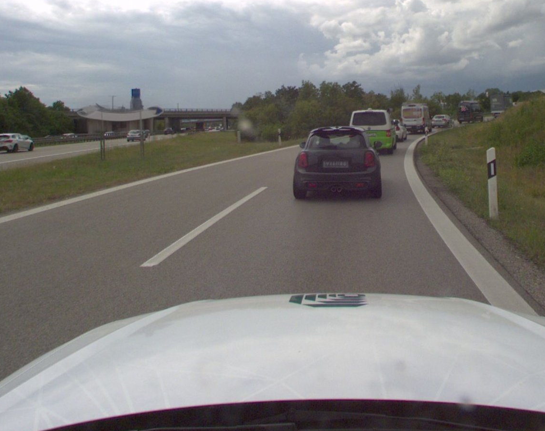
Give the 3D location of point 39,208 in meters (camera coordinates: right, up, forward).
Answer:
(-4.21, 0.20, 9.17)

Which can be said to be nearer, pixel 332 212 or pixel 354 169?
pixel 332 212

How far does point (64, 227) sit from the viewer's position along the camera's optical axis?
756 centimetres

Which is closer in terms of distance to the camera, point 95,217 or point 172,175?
point 95,217

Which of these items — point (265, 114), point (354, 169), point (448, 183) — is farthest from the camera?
point (265, 114)

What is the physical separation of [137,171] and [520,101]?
27.3m

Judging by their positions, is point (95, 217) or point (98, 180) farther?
point (98, 180)

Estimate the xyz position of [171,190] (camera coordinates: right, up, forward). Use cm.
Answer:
(-226, 62, 1111)

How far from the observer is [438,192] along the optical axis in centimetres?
982

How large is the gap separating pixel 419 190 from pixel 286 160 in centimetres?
915

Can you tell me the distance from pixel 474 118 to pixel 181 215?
55924 mm

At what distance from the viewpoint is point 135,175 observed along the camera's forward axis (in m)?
14.6

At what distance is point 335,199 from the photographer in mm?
9091

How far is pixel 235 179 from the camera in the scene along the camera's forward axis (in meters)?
12.8

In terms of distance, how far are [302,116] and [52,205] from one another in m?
45.9

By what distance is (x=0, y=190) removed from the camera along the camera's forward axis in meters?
12.6

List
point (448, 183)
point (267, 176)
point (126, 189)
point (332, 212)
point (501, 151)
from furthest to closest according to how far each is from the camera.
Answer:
point (501, 151) → point (267, 176) → point (126, 189) → point (448, 183) → point (332, 212)

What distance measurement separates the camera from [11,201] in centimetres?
1022

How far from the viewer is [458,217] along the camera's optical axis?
7.37 m

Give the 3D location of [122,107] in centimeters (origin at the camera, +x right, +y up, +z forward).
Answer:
(-724, 527, 2304)

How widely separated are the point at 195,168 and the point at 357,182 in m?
8.69

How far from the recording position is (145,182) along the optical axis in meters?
12.6

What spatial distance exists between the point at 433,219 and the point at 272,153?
619 inches
